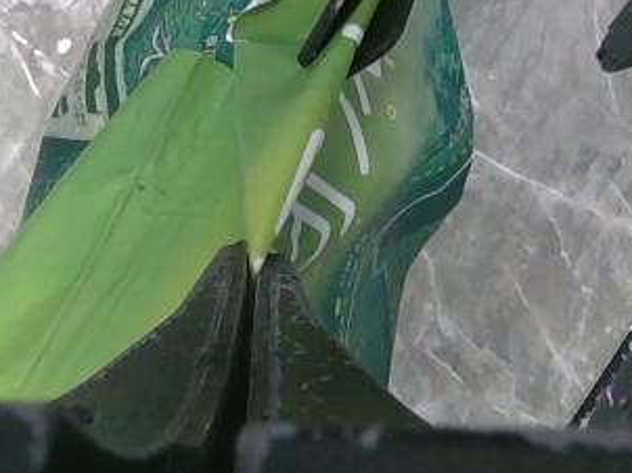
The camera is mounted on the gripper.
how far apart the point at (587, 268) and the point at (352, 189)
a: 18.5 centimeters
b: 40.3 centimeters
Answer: a
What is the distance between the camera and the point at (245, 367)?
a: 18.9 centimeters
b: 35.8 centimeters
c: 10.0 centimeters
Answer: c
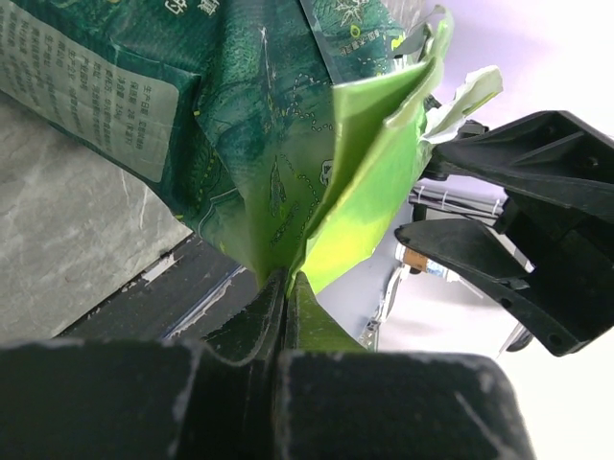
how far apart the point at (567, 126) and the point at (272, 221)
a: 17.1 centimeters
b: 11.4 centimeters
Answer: a
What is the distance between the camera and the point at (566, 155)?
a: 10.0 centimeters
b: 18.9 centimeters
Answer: b
